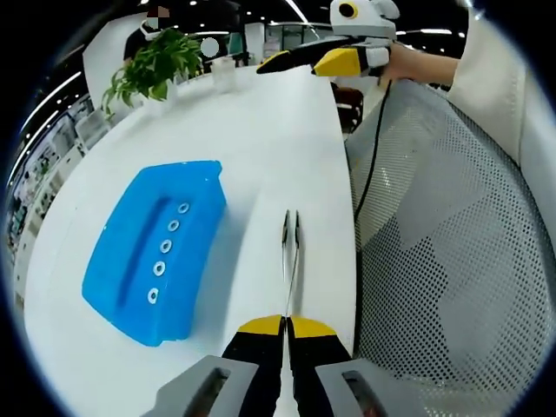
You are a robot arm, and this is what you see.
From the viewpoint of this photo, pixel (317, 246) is 0.171 meters away.
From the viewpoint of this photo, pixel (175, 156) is 0.264 meters away.
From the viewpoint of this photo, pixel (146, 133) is 0.358 meters away.
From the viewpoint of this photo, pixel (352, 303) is 0.139 meters away.
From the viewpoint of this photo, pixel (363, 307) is 0.170 meters away.
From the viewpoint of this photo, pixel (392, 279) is 0.160 meters away.
